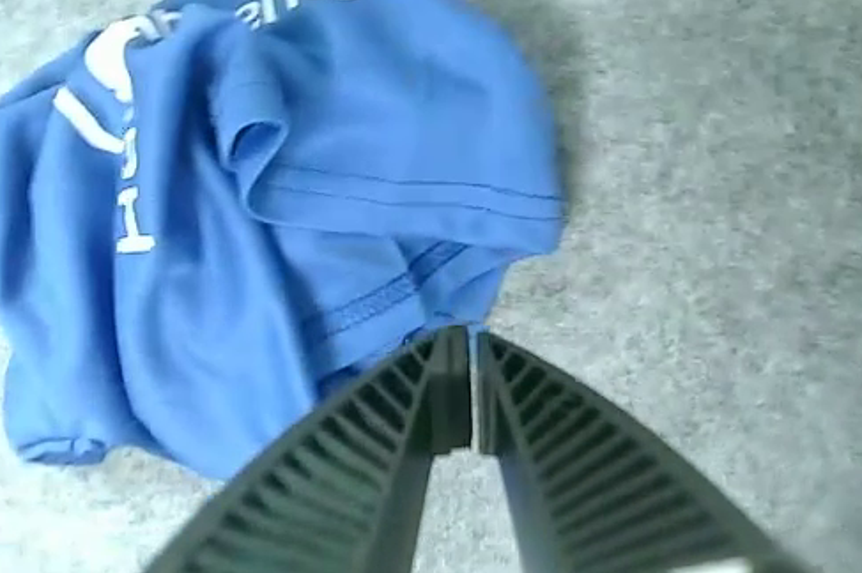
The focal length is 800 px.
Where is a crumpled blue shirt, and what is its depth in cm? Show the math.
Position in the image: (269, 193)
Edges: (11, 346), (511, 41)
Apparent size = √((511 - 11)² + (346 - 41)²) = 586 px
Physical size ≈ 17.8 cm
Distance = focal length × physical size / apparent size = 800 × 17.8 / 586 = 24.3 cm
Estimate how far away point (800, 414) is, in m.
0.264
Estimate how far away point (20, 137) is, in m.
0.243
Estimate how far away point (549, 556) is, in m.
0.085
